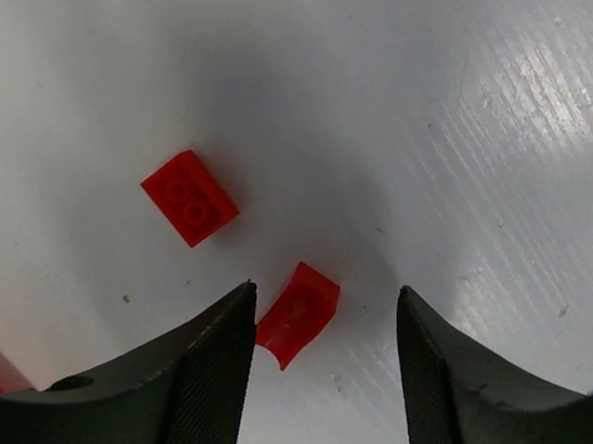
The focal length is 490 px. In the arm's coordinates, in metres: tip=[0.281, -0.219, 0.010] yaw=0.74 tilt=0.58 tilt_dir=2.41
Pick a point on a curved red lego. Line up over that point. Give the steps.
Curved red lego: pixel (298, 314)
Where the gripper would land: (325, 296)
Gap right in the picture ≈ -0.008 m
Gap up in the picture ≈ -0.005 m
Picture right, in the arm's axes = (cos(yaw), sin(yaw)) = (cos(0.74), sin(0.74)) = (0.738, 0.674)
Picture up, in the arm's axes = (-sin(yaw), cos(yaw)) = (-0.674, 0.738)
Move = gap right · picture right + gap up · picture up = -0.008 · (0.738, 0.674) + (-0.005) · (-0.674, 0.738) = (-0.003, -0.009) m
New position = tip + move = (0.281, -0.219) + (-0.003, -0.009) = (0.278, -0.228) m
Distance to move = √((-0.003)² + (-0.009)²) = 0.009 m
Already lined up (within 0.02 m)? 0.009 < 0.02, so yes
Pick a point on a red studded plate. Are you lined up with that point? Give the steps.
Red studded plate: pixel (190, 196)
Where the gripper would land: (325, 296)
Gap right in the picture ≈ -0.038 m
Gap up in the picture ≈ 0.031 m
Picture right, in the arm's axes = (cos(yaw), sin(yaw)) = (cos(0.74), sin(0.74)) = (0.738, 0.674)
Picture up, in the arm's axes = (-sin(yaw), cos(yaw)) = (-0.674, 0.738)
Move = gap right · picture right + gap up · picture up = -0.038 · (0.738, 0.674) + 0.031 · (-0.674, 0.738) = (-0.049, -0.003) m
New position = tip + move = (0.281, -0.219) + (-0.049, -0.003) = (0.232, -0.222) m
Distance to move = √((-0.049)² + (-0.003)²) = 0.049 m
Lined up (within 0.02 m)? 0.049 ≥ 0.02, so no
